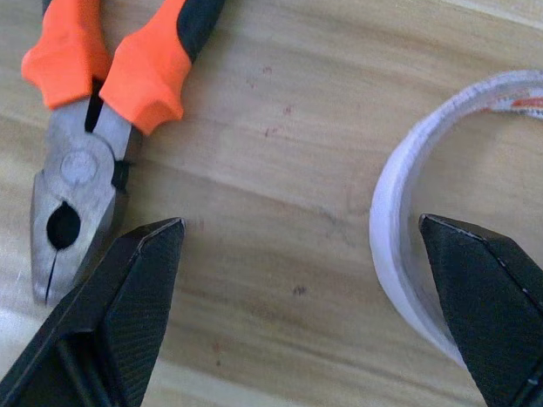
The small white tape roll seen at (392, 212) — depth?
3.9 in, roughly.
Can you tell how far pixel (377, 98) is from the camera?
Roughly 4.3 in from the viewpoint.
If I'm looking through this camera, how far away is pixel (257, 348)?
Depth: 4.1 in.
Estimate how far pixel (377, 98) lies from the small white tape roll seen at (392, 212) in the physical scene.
My estimate is 1.5 in.
